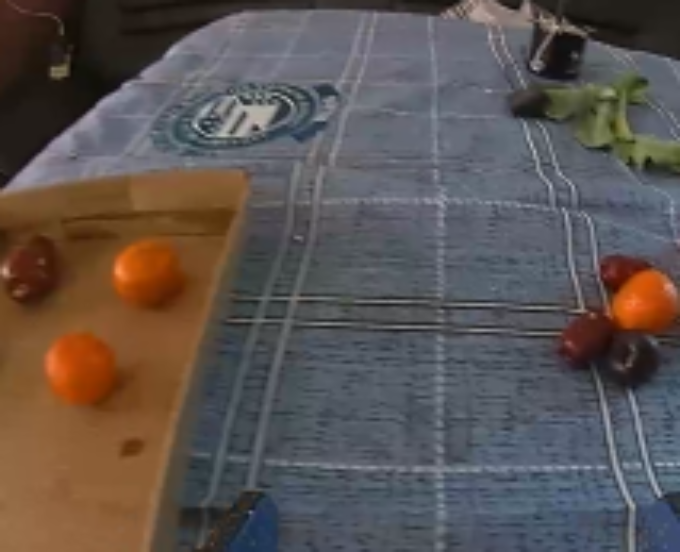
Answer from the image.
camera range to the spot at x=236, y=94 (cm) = 45
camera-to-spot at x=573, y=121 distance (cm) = 39
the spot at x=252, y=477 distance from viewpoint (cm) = 18
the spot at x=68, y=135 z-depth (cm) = 41
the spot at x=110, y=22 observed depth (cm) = 135
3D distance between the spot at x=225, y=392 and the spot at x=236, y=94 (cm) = 32
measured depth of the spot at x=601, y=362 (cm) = 21
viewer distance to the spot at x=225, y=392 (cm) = 21
